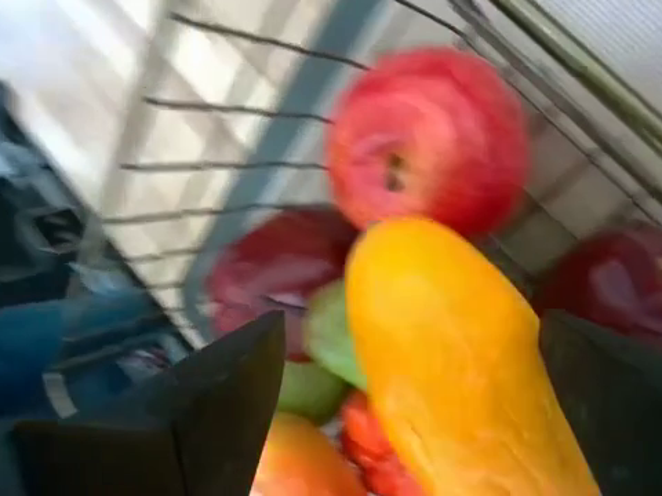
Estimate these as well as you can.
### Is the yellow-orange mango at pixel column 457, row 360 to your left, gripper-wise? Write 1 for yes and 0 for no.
0

